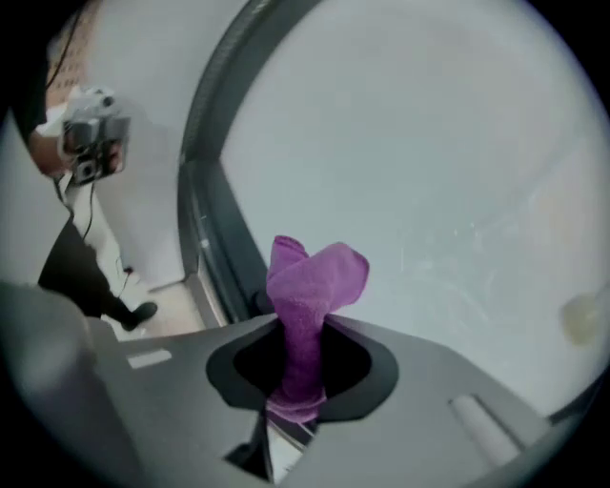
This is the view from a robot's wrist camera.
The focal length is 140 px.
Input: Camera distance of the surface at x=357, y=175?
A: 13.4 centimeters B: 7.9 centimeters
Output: A
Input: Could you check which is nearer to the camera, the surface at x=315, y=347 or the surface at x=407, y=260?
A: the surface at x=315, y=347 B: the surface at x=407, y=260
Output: A
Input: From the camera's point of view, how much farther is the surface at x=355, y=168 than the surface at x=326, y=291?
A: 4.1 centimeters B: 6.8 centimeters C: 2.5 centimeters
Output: A
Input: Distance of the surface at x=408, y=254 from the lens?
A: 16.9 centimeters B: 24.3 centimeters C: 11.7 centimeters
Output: C
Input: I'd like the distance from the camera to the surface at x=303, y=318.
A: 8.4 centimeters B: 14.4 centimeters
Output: A
